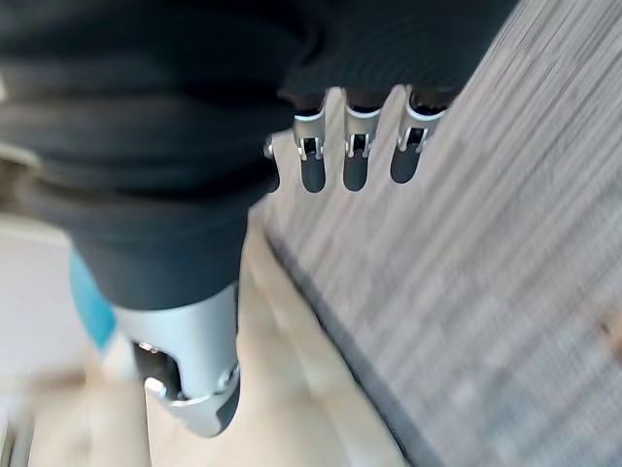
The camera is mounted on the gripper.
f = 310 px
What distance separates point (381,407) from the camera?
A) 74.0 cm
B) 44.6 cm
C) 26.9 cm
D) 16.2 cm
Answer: A
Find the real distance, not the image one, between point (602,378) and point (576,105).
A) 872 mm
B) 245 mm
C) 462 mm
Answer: C
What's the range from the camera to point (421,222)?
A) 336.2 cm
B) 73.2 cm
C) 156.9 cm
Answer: B
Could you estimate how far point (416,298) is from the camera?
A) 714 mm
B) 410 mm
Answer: A
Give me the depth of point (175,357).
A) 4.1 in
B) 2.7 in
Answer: B
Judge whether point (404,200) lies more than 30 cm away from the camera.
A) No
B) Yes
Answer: B
